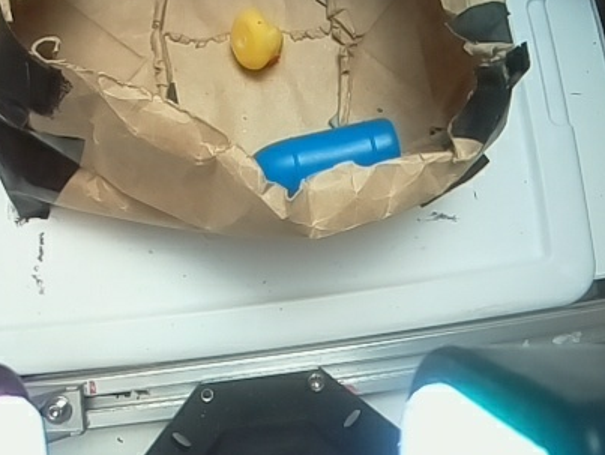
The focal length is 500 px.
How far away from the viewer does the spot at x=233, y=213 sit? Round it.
8 inches
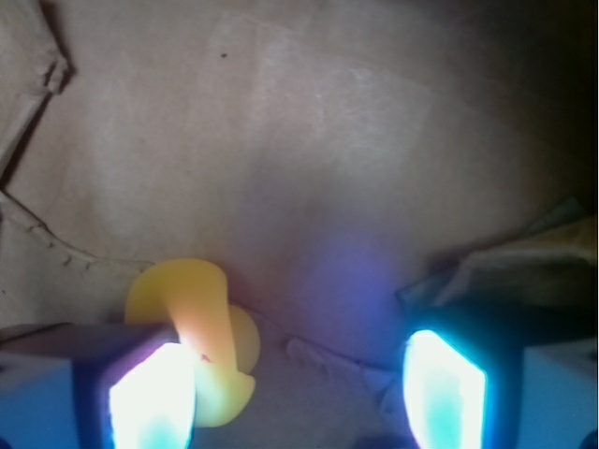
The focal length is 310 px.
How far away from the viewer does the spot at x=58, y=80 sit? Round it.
3 inches
